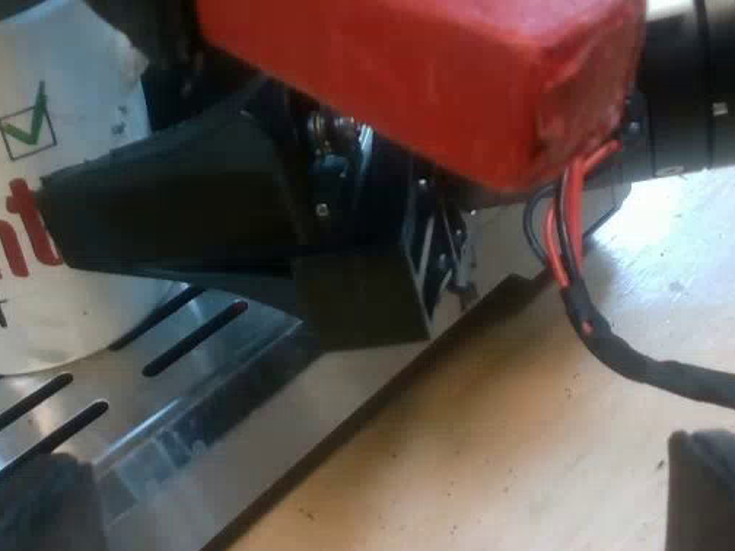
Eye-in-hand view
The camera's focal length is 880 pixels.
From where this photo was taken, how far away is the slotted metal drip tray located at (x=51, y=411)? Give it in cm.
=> ~23 cm
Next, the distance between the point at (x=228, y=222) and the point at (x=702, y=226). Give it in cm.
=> ~24 cm
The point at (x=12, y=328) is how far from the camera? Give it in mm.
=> ~224 mm
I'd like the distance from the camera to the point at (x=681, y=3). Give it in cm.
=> ~20 cm
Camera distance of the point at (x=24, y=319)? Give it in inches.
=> ~9 in
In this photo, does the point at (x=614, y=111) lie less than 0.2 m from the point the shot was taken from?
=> yes
